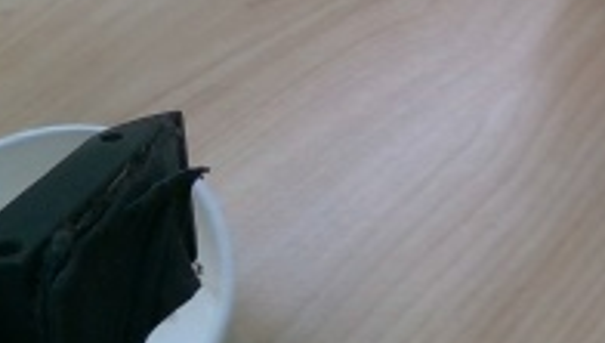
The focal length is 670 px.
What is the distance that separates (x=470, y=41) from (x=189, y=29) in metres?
0.107

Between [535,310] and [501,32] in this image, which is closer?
[535,310]

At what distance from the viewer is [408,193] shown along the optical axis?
0.231 m

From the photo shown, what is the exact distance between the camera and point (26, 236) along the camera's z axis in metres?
0.070

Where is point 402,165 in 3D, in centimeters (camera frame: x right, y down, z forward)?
(3.6, -0.2, 23.4)

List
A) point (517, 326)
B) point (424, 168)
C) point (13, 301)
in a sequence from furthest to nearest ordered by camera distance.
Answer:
1. point (424, 168)
2. point (517, 326)
3. point (13, 301)

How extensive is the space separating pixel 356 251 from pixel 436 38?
0.090 metres

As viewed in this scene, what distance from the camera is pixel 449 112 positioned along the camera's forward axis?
24.2 centimetres

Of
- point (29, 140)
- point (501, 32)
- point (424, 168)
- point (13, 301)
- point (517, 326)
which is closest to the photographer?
point (13, 301)

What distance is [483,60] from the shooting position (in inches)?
9.84

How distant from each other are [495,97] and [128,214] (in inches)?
7.46

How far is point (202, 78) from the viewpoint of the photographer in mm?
250

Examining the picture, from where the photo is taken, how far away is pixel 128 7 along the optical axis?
0.264 metres

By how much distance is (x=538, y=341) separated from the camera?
0.209 metres

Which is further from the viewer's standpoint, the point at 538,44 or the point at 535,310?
the point at 538,44

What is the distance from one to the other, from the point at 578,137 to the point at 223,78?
5.21 inches

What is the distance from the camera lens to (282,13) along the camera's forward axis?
26.1cm

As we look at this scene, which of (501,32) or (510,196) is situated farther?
(501,32)

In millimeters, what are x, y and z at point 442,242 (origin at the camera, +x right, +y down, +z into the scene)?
(48, 24, 223)

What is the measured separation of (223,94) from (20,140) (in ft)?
0.325

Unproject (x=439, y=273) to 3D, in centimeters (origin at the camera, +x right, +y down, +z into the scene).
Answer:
(4.6, 3.4, 21.9)

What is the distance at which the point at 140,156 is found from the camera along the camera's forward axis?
0.285ft

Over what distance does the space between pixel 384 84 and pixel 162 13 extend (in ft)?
0.290
